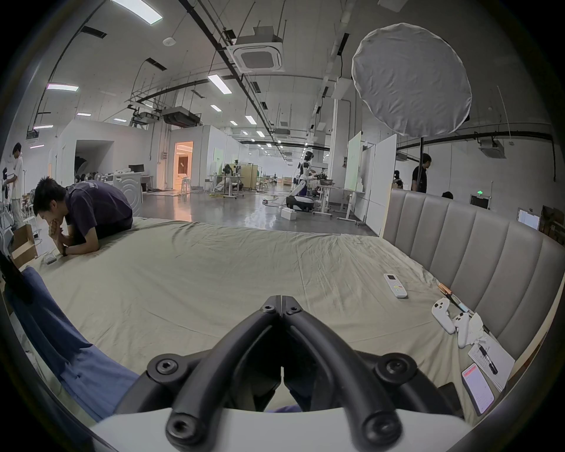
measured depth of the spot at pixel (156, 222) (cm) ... 91.3
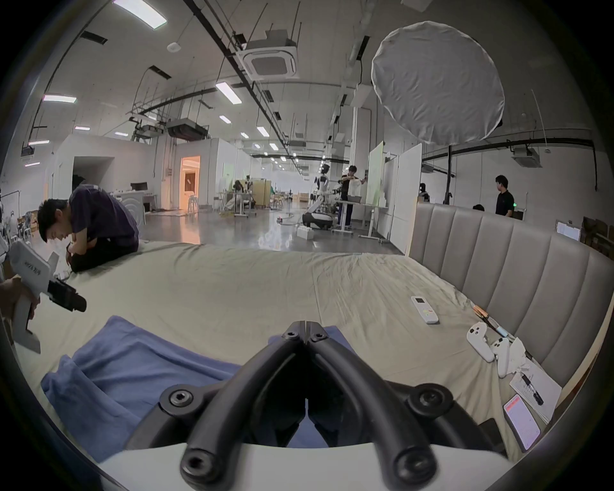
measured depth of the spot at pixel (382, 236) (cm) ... 386.6
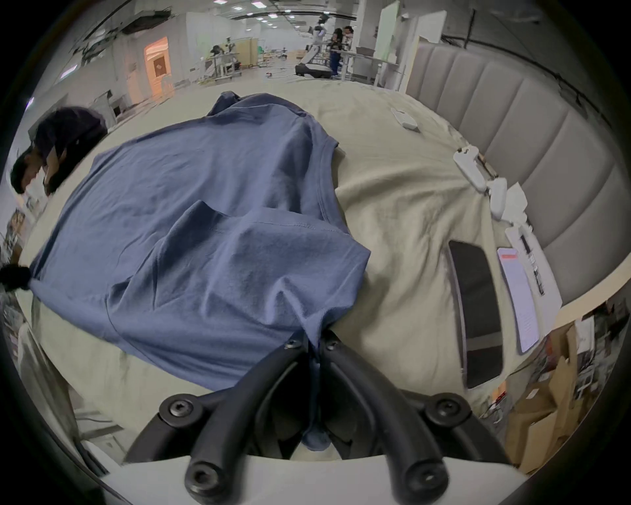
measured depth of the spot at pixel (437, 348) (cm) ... 12.6
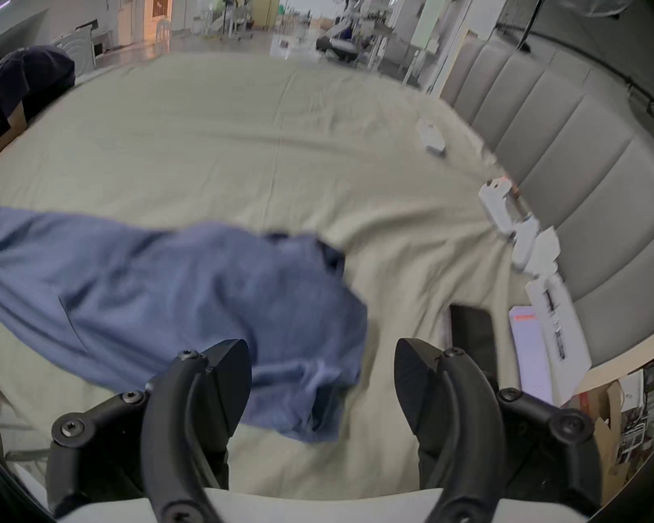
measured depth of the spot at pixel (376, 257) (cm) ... 23.5
